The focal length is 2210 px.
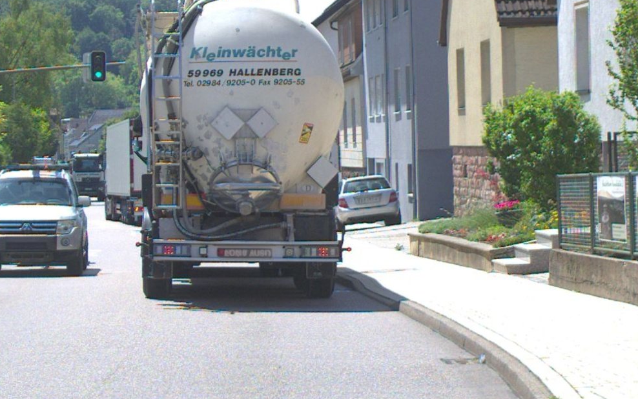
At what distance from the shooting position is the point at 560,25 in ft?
148

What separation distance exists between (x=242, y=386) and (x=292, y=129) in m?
10.4

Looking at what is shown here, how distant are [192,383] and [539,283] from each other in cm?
1187

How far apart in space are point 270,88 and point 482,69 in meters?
25.8

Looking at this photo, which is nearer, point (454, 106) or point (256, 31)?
point (256, 31)

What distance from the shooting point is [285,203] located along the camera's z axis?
2692 centimetres

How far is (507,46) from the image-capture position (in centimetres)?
4799

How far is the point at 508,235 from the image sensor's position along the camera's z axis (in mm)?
34465

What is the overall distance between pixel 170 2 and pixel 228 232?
9.32 ft

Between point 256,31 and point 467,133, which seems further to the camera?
point 467,133

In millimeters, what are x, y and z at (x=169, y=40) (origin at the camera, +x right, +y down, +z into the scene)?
(-1986, -2091, 29348)

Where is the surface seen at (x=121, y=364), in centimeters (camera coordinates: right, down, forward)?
(-160, 132, 1779)

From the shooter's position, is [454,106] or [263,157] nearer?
[263,157]

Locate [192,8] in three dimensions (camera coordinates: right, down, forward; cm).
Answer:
(-153, -230, 2676)

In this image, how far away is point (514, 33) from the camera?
46.2m

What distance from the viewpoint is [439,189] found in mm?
60318

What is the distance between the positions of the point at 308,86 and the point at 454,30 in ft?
112

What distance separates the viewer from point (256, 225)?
2695 centimetres

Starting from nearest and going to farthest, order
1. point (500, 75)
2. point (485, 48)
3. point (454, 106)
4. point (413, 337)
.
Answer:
point (413, 337) < point (500, 75) < point (485, 48) < point (454, 106)

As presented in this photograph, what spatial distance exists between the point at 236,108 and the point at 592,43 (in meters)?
13.2

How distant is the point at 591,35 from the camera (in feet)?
125

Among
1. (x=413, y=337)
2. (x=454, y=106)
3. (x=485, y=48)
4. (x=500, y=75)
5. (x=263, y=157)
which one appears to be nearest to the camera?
(x=413, y=337)

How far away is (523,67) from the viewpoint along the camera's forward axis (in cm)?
4521
